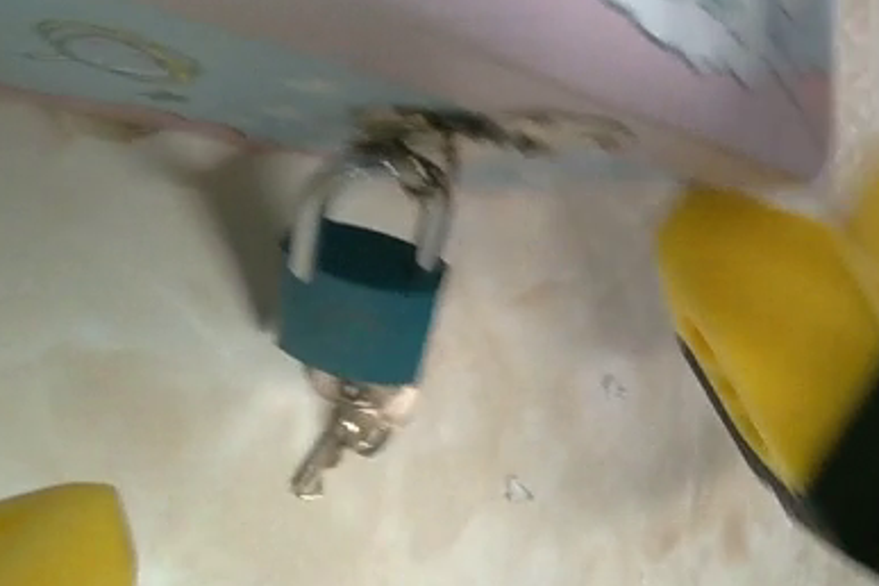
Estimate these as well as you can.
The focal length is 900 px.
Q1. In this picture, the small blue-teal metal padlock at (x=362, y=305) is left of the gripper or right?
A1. Left

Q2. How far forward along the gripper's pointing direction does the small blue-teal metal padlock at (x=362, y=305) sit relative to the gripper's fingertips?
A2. 45 millimetres

